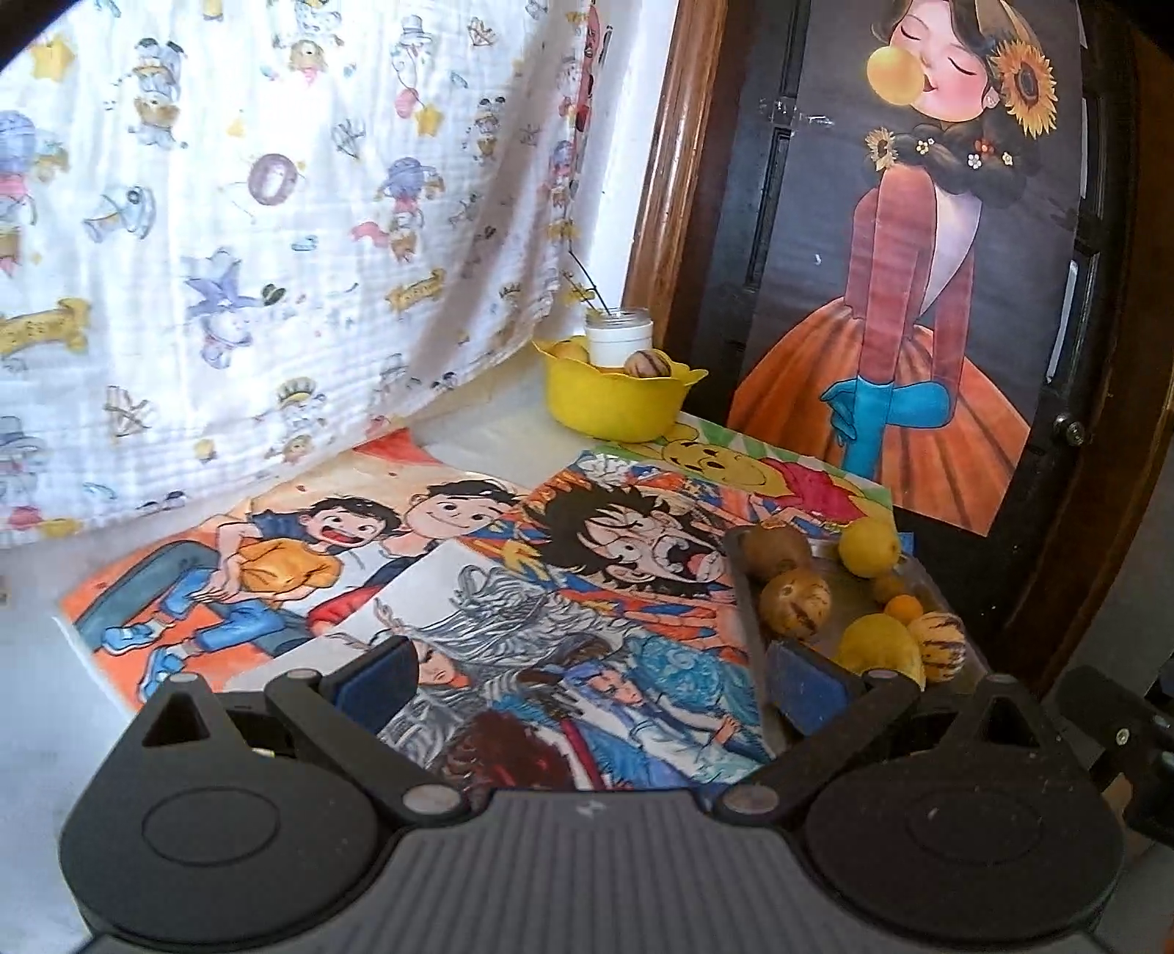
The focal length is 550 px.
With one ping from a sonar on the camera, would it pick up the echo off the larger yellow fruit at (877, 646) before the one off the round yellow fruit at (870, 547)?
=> yes
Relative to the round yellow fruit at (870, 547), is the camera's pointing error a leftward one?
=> yes
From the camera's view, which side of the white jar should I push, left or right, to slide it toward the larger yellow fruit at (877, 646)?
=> left
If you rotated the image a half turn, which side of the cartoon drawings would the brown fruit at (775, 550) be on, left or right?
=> left
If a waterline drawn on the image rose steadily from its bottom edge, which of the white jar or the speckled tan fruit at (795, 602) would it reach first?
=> the speckled tan fruit
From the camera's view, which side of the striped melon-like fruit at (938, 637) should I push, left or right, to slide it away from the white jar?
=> left
